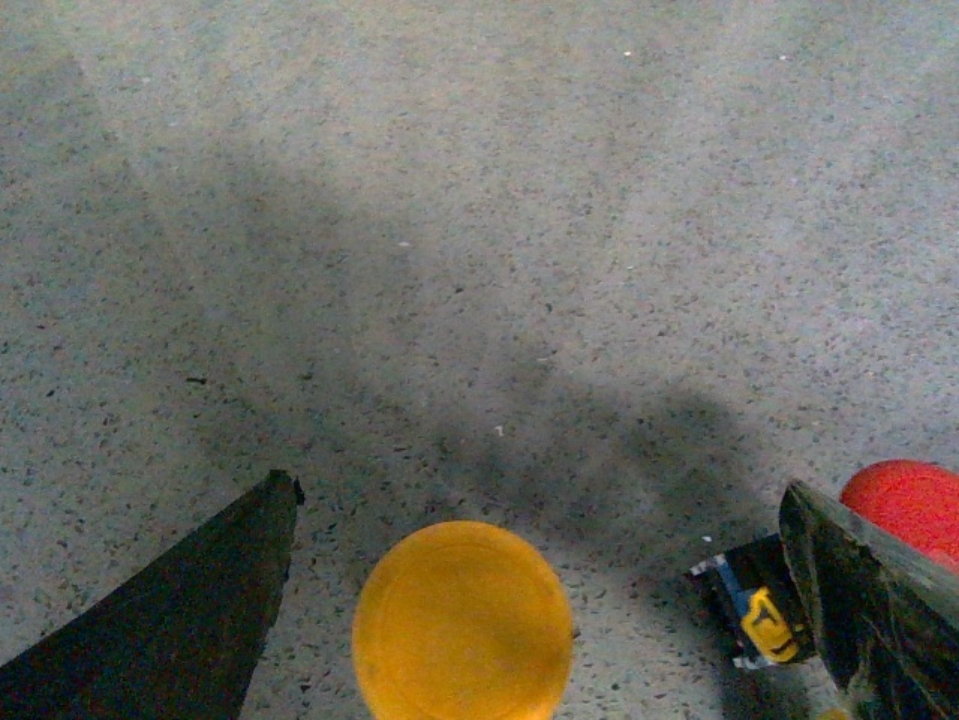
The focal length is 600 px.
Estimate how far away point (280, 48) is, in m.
0.304
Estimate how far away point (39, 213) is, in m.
0.236
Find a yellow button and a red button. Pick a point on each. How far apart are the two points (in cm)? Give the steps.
Yellow button: pixel (462, 621), depth ~ 9.8 cm
Red button: pixel (907, 509), depth ~ 11.7 cm
Offset across the image ~ 8.8 cm
Depth offset = 11.7 - 9.8 = 1.9 cm
Total distance = sqrt(offset across the image**2 + depth offset**2) = sqrt(8.8**2 + 1.9**2) = 9.0 cm
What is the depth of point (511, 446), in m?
0.200
